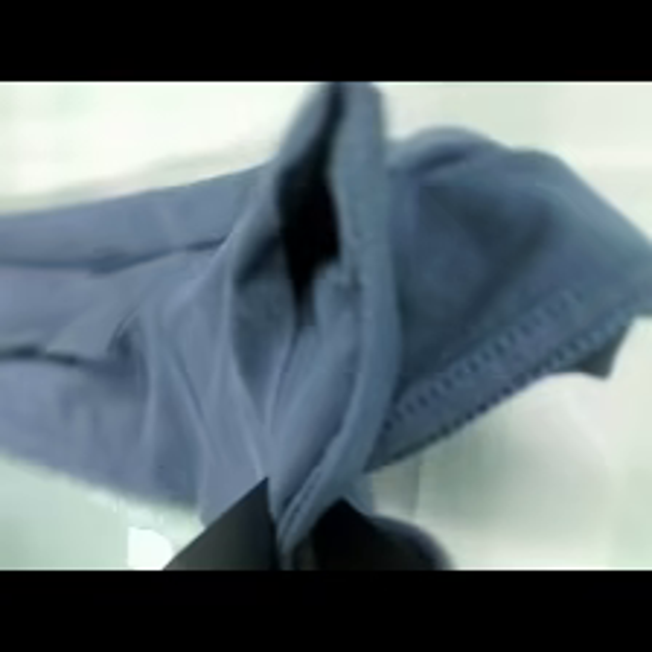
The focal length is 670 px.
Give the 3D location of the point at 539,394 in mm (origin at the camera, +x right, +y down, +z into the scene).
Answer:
(87, 11, 226)

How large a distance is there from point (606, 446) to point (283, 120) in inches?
6.71

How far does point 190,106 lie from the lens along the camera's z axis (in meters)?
0.299

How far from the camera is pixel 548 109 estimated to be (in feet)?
0.671

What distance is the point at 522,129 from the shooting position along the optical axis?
0.210 m

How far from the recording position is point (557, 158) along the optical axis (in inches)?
8.16

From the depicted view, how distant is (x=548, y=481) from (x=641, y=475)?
29mm

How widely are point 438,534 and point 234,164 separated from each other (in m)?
0.174

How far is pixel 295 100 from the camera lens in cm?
26.4

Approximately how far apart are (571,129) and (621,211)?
0.029m

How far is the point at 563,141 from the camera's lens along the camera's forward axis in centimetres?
20.4

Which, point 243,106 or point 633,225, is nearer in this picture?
point 633,225

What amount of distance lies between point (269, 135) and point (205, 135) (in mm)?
37

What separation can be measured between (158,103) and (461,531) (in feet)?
0.757

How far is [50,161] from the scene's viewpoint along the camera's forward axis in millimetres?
361

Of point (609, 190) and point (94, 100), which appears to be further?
point (94, 100)

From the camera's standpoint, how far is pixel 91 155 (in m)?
0.339

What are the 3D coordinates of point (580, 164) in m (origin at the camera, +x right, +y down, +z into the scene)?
(0.090, -0.060, 0.204)

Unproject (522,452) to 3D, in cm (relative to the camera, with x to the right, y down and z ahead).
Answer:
(8.4, 3.1, 23.4)

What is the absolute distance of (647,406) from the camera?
0.205m

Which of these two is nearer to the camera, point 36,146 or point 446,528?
point 446,528
